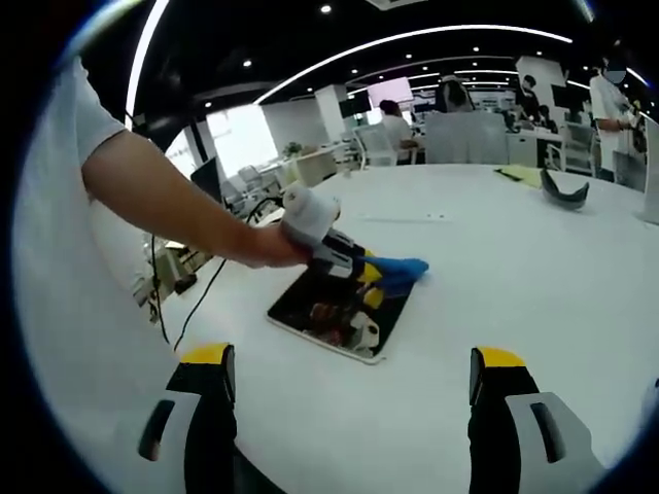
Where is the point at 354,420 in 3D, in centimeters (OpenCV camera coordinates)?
(1.2, 18.6, 18.5)

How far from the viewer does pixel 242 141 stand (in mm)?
4197

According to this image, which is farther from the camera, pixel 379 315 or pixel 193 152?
pixel 193 152

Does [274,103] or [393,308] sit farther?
[274,103]

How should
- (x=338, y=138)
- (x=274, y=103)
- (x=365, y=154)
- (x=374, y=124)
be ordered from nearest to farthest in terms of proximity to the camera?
(x=374, y=124), (x=365, y=154), (x=274, y=103), (x=338, y=138)

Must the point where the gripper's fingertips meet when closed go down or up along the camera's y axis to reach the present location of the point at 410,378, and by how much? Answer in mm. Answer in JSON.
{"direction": "down", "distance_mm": 92}

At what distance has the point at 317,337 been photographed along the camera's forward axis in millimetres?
300

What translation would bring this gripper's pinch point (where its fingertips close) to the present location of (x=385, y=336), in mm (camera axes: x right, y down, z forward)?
(44, 57, 141)

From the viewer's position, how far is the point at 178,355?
0.321m

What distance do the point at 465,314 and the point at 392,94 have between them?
3.017m

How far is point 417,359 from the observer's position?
230mm

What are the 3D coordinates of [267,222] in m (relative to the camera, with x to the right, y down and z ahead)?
(-0.313, -0.117, 0.847)

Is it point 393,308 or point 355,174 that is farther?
point 355,174

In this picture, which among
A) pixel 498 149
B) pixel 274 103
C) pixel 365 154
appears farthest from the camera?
pixel 274 103

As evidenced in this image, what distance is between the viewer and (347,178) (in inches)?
43.01

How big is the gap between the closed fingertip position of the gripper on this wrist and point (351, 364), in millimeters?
153

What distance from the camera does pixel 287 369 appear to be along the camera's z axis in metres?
0.264

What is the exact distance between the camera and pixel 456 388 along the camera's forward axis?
0.591 ft

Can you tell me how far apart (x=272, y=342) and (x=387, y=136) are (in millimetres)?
2158

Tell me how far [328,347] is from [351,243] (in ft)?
0.563

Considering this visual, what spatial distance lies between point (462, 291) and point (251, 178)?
13.930ft

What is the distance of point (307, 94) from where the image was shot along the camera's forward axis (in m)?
5.217

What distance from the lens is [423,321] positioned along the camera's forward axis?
27.5cm

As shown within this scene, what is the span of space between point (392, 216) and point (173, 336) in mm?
656

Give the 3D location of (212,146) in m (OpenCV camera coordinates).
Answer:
(-2.841, -2.271, 3.675)

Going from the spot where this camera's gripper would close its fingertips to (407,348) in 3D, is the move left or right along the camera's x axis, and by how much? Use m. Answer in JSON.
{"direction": "right", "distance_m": 0.070}

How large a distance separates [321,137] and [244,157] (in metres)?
2.630
